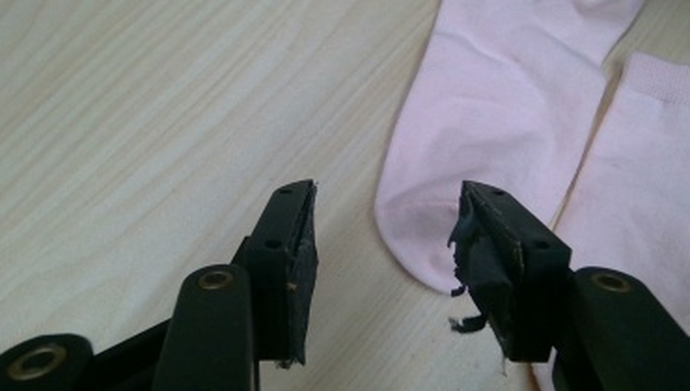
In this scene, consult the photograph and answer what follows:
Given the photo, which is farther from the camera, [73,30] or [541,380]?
[73,30]

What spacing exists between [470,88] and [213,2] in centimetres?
12.7

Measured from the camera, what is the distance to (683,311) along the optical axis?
16.4 centimetres

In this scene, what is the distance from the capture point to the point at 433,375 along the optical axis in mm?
154

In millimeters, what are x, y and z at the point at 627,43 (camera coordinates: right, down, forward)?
(138, -75, 194)

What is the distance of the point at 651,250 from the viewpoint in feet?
0.56

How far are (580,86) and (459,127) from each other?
0.06 metres

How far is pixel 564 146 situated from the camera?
17.9 centimetres

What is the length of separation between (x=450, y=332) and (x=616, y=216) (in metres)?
0.09

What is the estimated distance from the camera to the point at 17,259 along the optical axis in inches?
6.28

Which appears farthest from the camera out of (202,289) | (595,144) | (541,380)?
(595,144)

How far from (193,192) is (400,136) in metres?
0.09

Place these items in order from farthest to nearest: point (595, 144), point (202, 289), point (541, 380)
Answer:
point (595, 144)
point (541, 380)
point (202, 289)

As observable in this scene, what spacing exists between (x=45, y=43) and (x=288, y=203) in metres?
0.17

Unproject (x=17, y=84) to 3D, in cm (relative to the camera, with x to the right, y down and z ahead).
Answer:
(-14.2, -4.8, 17.7)

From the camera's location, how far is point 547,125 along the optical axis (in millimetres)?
181

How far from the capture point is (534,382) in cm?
15.5

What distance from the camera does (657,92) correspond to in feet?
0.60

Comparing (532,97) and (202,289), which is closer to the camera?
(202,289)

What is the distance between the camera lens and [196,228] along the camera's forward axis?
6.49 inches

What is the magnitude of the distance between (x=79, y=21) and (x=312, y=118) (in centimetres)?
11.7

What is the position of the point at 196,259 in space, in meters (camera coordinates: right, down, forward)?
(-0.059, 0.026, 0.162)
